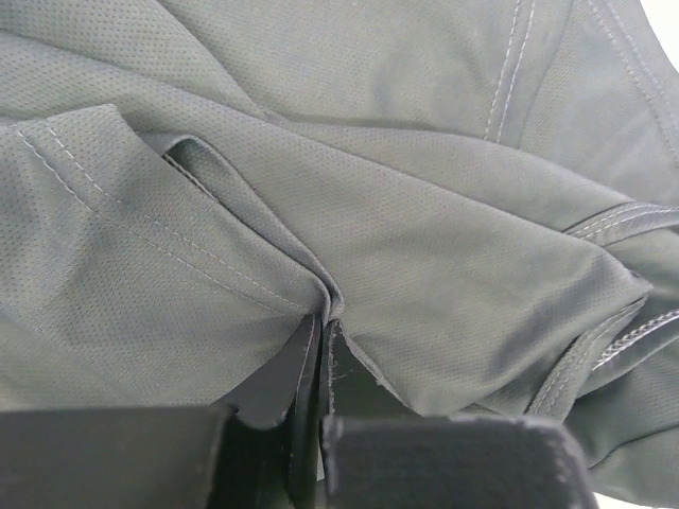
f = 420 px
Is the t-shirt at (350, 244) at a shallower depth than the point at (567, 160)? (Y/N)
Y
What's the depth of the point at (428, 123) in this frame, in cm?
15.0 cm
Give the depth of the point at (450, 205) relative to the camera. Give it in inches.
5.3 in
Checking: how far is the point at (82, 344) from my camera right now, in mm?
119 mm
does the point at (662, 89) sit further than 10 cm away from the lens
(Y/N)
Y
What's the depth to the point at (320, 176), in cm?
12.8 cm
